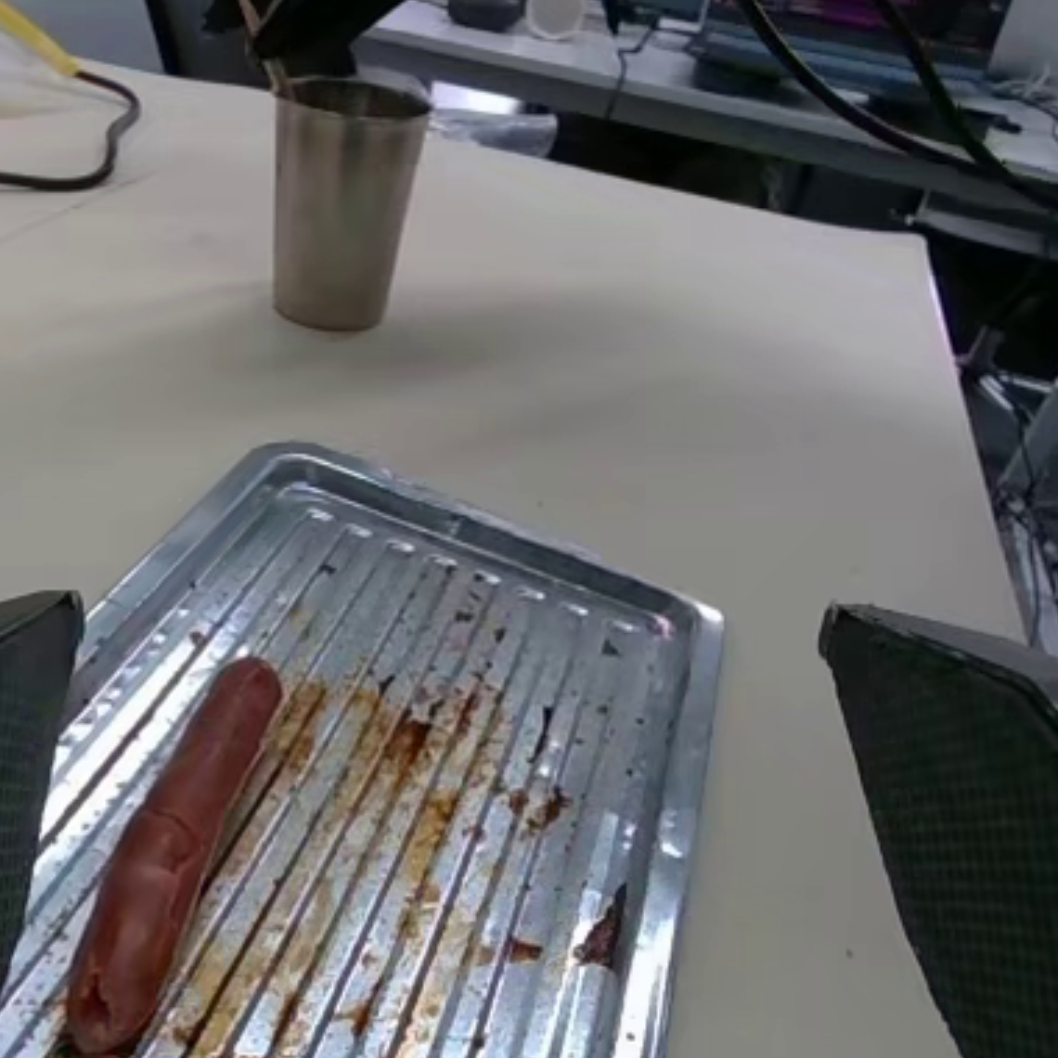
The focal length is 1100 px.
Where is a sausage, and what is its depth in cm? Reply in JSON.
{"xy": [171, 845], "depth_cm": 20.6}
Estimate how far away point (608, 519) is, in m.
0.35
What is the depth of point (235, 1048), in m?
0.19
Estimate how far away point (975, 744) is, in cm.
7.8
